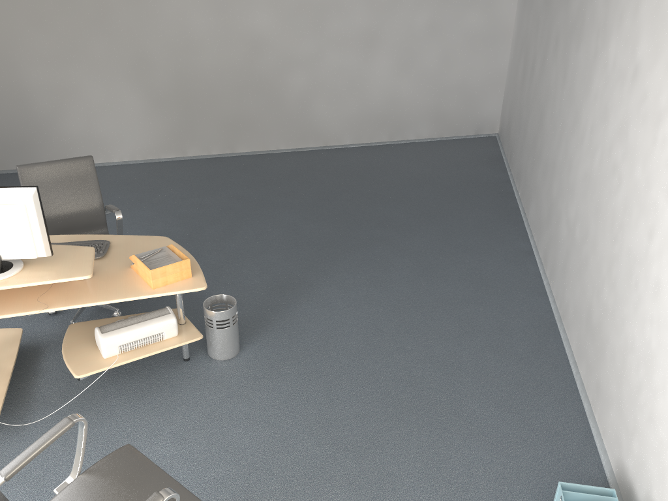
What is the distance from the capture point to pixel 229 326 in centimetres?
384

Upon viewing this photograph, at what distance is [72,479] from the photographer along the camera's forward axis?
2211 millimetres

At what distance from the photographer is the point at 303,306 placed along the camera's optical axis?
4306 millimetres

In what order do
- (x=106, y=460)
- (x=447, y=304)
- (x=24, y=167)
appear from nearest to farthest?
(x=106, y=460) < (x=24, y=167) < (x=447, y=304)

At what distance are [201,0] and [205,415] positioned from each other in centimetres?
513

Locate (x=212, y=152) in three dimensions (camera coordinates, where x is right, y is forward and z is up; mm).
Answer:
(-1555, 7434, 1262)

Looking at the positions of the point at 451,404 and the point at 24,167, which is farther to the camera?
the point at 24,167

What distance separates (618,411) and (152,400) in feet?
8.30

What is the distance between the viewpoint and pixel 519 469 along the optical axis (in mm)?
2959

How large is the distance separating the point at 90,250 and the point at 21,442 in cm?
108

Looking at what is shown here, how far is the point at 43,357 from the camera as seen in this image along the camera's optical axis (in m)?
3.71

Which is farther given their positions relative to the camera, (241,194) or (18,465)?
(241,194)

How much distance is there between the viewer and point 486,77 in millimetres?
8155

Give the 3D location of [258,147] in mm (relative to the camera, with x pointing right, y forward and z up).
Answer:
(-997, 7590, 1348)

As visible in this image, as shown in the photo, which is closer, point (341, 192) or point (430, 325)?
point (430, 325)

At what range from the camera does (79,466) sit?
2204 mm

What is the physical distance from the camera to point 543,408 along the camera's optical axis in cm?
337

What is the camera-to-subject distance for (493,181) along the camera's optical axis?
269 inches

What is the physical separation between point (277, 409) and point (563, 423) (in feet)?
5.31

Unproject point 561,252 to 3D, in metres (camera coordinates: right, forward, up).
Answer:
(1.70, 4.31, -0.02)

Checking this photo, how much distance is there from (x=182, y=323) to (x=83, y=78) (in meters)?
4.34

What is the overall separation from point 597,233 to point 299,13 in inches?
193

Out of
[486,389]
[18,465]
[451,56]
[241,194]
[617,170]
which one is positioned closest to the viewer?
[18,465]
